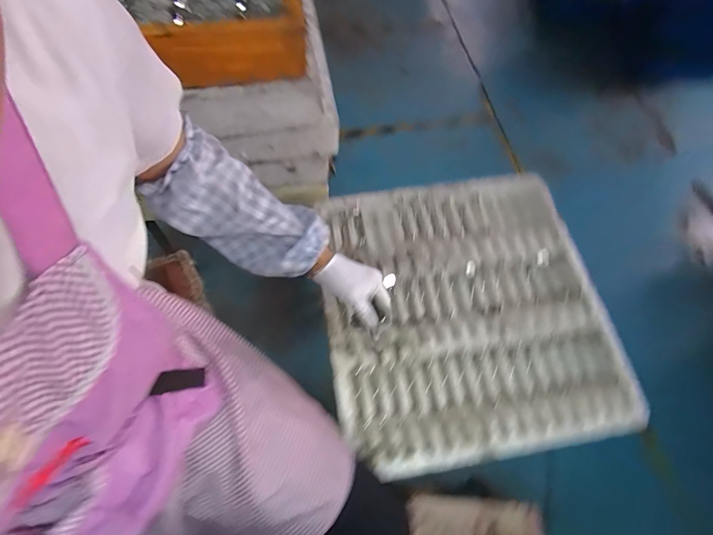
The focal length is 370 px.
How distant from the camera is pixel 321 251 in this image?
49.5 centimetres

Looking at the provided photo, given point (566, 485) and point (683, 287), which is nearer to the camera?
point (566, 485)

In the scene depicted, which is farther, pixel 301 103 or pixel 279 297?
pixel 279 297

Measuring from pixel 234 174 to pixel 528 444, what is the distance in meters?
0.640

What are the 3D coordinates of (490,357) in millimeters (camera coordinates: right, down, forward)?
(263, 176, 731)

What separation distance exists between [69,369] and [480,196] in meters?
0.838

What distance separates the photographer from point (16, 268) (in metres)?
0.205

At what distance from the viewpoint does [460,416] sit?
676 millimetres

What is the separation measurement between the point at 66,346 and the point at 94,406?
0.207 ft

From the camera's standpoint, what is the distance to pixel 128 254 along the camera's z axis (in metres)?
0.279

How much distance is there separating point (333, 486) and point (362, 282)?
0.280 metres

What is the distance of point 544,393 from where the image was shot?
27.74 inches

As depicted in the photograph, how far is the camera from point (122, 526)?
0.366 metres

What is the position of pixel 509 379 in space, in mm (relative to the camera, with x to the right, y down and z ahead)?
(295, 215, 718)

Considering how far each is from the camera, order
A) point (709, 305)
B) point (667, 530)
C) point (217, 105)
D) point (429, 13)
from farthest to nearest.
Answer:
1. point (429, 13)
2. point (709, 305)
3. point (667, 530)
4. point (217, 105)

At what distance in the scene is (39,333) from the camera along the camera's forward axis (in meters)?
0.217

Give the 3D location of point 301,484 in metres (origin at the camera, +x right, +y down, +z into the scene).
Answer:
(-0.072, 0.285, 0.489)

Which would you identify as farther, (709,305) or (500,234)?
(709,305)

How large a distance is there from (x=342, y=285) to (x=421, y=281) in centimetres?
32.2

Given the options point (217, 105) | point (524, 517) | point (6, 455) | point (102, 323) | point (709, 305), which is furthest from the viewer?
point (709, 305)

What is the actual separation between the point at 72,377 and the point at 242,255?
28.7cm

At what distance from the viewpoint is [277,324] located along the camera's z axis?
130.3 cm

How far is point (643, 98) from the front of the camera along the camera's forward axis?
1.913 metres
